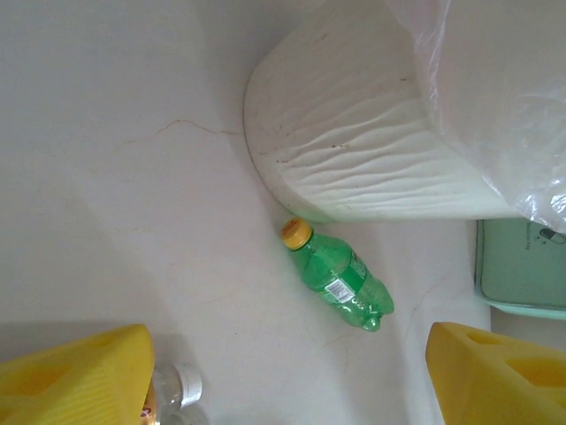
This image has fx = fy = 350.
**Question:** What's the distance to the spot at 477,379 from the camera position? Tell me briefly.
**Answer:** That's 2.8 inches.

**Question:** What distance separates the spot at 179,409 from the camera? Tell me briefly.
**Answer:** About 9.8 inches.

**Question:** Tell me how far into the scene the spot at 247,29 sits, measured from the camera. Tell me briefly.
**Answer:** I'd estimate 14.9 inches.

**Question:** How much distance lies between the spot at 477,379 and the spot at 280,395, point to point? Tell me briefly.
**Answer:** It's about 12.7 inches.

**Question:** Of the spot at 39,76 and the spot at 121,70, which has the smaller depth? Tell me briefly.
**Answer:** Pretty sure it's the spot at 39,76.

**Question:** depth from camera for the spot at 151,93
Tell me briefly.
**Answer:** About 11.9 inches from the camera.

**Question:** Estimate depth: the spot at 280,395. Tell me briefly.
**Answer:** Somewhere near 13.9 inches.

